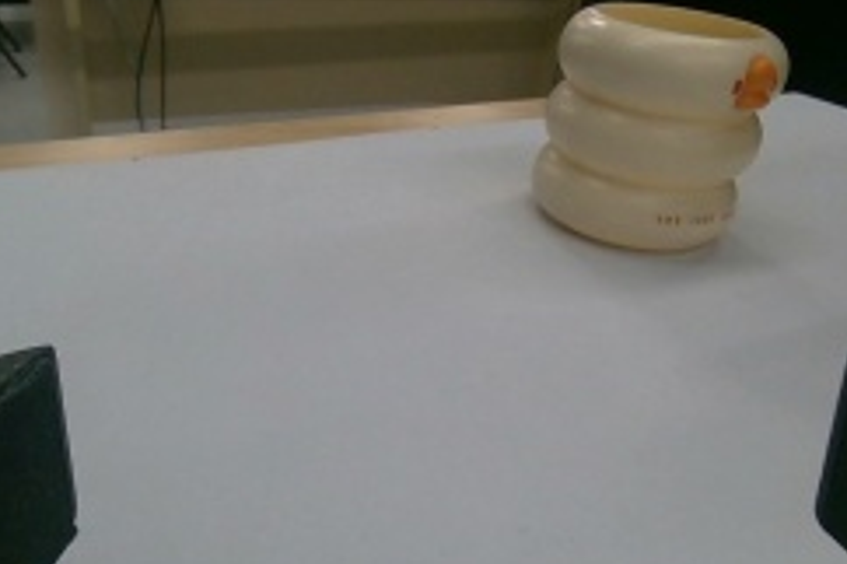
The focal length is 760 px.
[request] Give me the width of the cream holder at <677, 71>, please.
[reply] approx. 0.097m
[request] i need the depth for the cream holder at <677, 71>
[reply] approx. 0.321m
